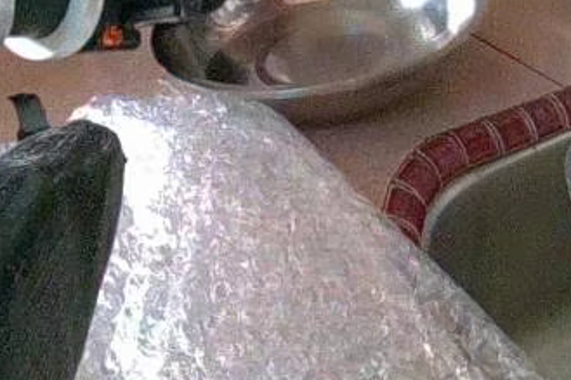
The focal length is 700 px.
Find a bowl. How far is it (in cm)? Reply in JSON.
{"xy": [327, 30], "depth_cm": 38.7}
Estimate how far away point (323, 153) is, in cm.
29.3
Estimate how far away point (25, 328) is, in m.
0.066
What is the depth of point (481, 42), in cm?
36.8
